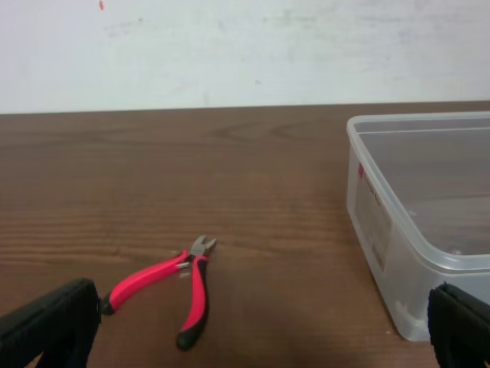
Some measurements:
Q: Swiping the pliers @ [144, 277] toward the gripper: left or right, from the camera's view?
A: right
Q: Reading the photo right to left like a line of Arabic text, do you come to the pliers @ [144, 277] after or before the photo's centre?
A: after
